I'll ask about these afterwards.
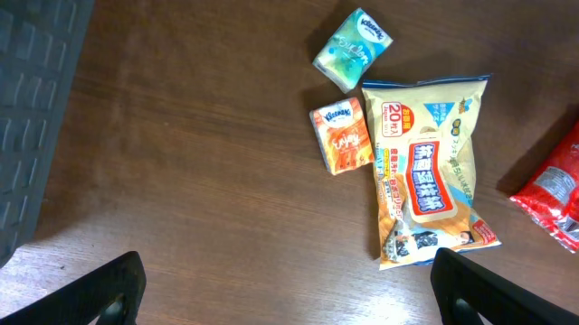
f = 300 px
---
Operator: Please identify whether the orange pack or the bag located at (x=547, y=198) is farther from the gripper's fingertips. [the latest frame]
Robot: the bag
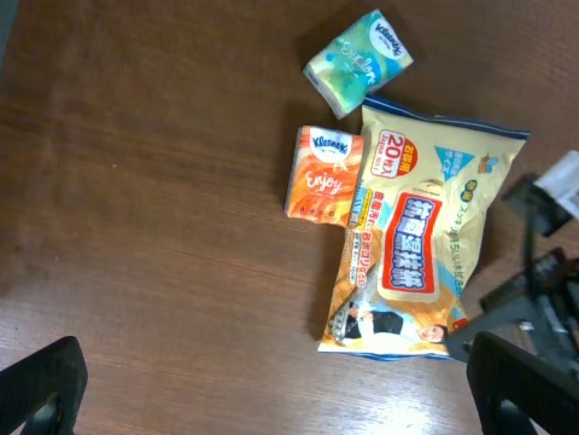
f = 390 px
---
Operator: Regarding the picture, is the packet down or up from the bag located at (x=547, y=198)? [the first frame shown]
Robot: up
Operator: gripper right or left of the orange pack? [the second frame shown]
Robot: left
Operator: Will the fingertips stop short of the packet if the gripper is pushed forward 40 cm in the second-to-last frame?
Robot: no
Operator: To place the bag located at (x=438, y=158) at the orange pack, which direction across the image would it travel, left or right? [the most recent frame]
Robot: left
